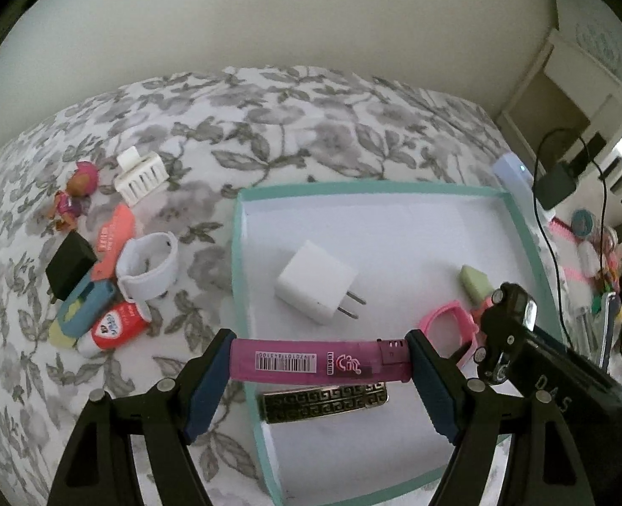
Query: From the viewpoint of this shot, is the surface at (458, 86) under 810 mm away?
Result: yes
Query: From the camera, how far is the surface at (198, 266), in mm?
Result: 190 mm
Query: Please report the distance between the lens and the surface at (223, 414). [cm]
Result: 14.6 cm
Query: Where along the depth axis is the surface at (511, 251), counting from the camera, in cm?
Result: 23.0 cm
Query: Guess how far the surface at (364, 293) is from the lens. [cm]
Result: 19.1 cm
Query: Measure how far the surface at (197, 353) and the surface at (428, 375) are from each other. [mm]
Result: 150 mm
